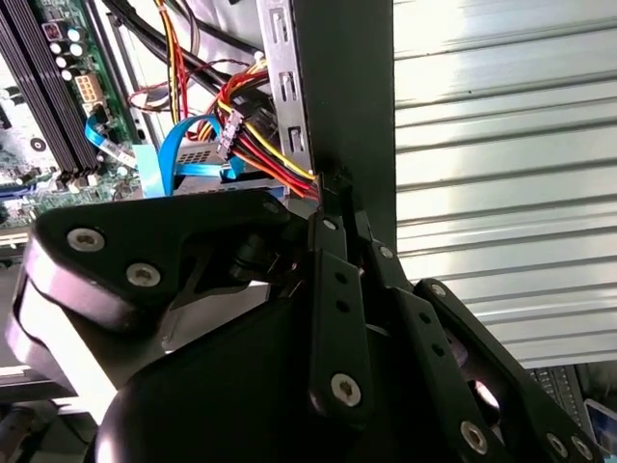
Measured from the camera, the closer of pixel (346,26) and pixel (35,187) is pixel (346,26).
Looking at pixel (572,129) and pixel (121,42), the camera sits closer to pixel (121,42).
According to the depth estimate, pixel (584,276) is 0.427 metres from the camera.
